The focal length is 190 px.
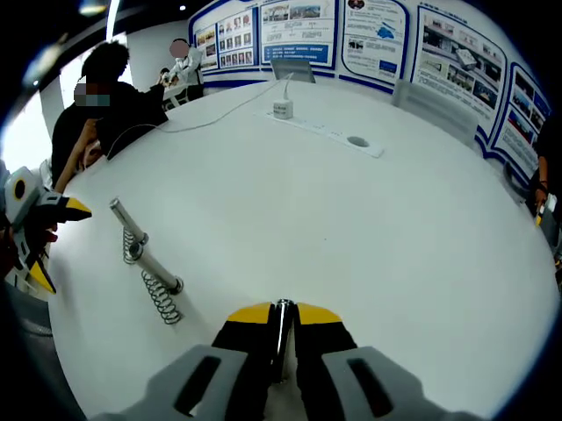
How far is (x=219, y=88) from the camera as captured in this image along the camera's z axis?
293.0 cm

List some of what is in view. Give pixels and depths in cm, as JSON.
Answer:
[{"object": "thin metal pin", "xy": [282, 331], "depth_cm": 9.9}]

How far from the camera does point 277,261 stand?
5.73 inches

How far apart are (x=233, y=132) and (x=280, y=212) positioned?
222 millimetres

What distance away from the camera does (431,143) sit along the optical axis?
351 millimetres

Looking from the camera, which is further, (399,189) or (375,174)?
(375,174)

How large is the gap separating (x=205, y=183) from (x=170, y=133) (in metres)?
0.267

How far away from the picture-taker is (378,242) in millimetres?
156

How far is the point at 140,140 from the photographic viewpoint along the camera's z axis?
35.4 cm

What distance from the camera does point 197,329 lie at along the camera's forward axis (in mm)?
106

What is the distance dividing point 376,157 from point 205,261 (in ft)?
0.909

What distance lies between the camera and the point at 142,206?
0.188 metres

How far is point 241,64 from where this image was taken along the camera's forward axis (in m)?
2.229

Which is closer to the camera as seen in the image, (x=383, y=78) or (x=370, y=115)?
(x=370, y=115)

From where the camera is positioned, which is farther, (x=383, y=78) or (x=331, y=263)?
(x=383, y=78)

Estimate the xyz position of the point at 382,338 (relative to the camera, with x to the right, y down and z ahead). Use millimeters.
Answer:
(72, 89, 100)

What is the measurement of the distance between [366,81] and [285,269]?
210.0 cm

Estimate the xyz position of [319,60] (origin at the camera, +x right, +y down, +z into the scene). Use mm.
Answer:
(402, -1803, 1533)
